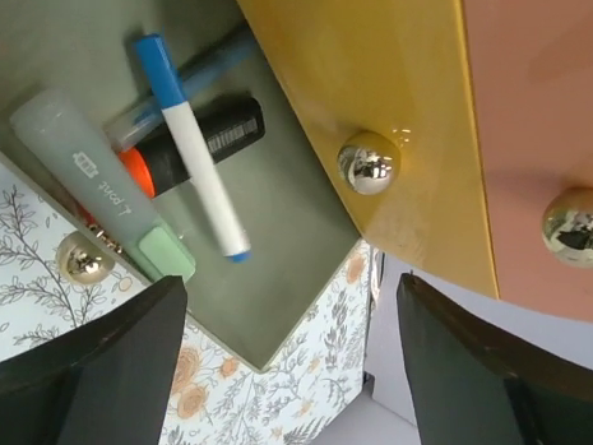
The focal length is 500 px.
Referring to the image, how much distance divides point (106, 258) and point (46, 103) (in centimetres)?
6.2

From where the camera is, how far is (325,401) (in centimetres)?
56.6

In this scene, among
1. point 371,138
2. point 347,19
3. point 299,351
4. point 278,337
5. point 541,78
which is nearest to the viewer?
point 541,78

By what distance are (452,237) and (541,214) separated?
5.3cm

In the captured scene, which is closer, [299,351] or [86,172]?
[86,172]

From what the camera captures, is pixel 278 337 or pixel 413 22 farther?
pixel 278 337

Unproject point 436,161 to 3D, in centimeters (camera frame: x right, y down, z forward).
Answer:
(4.7, -2.1, 17.0)

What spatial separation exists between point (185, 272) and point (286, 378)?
264 millimetres

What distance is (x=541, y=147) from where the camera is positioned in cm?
13.6

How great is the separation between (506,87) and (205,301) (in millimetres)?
192

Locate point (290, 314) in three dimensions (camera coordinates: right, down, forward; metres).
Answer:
(-0.004, 0.050, 0.274)

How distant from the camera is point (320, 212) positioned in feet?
0.95

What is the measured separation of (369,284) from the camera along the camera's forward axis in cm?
54.7

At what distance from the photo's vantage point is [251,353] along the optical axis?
0.859ft

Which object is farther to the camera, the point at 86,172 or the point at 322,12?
the point at 86,172

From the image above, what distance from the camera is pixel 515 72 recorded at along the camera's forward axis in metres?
0.12

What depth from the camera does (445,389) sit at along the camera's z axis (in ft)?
0.33

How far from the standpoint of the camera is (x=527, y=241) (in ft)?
0.58

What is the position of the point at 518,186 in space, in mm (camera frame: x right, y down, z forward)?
(69, -11, 155)

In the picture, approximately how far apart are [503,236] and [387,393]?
0.52m

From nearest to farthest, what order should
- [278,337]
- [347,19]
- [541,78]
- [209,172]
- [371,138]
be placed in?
[541,78], [347,19], [371,138], [209,172], [278,337]

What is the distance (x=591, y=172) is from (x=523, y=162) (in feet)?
0.06

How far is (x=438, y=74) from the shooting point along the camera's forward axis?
0.14 meters
